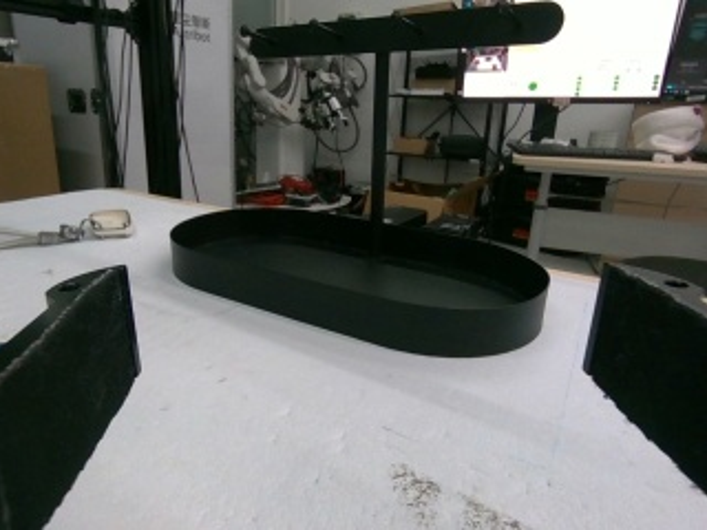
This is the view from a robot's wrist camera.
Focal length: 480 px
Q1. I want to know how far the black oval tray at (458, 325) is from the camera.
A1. 26.8 centimetres.

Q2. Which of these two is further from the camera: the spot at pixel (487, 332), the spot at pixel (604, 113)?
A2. The spot at pixel (604, 113).

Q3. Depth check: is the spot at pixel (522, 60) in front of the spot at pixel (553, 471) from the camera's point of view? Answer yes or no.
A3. No.

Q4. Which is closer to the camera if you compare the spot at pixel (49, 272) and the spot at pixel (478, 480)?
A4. The spot at pixel (478, 480).

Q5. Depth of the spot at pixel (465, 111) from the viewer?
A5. 316.5 centimetres.

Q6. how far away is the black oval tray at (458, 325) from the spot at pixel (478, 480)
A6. 9.5 centimetres.

